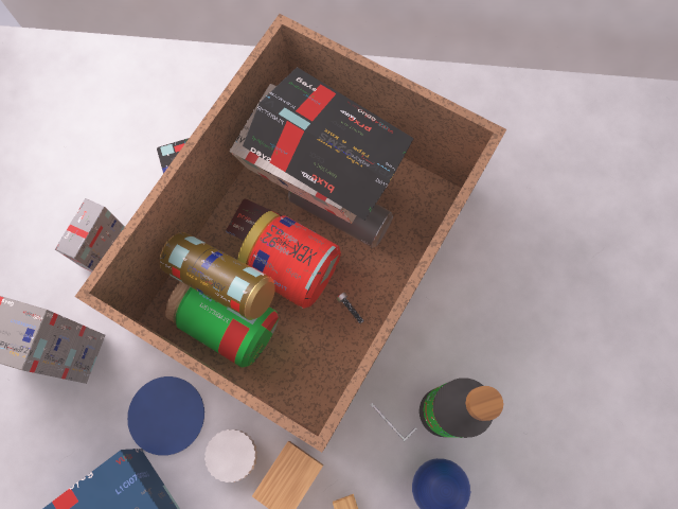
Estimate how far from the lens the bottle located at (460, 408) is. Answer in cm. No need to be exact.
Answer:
59
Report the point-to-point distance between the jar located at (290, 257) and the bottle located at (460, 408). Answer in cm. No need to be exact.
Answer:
26
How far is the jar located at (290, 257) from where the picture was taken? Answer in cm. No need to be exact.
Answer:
73
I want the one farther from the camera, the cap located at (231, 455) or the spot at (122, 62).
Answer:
spot at (122, 62)
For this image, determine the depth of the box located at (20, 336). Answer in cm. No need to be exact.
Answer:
63
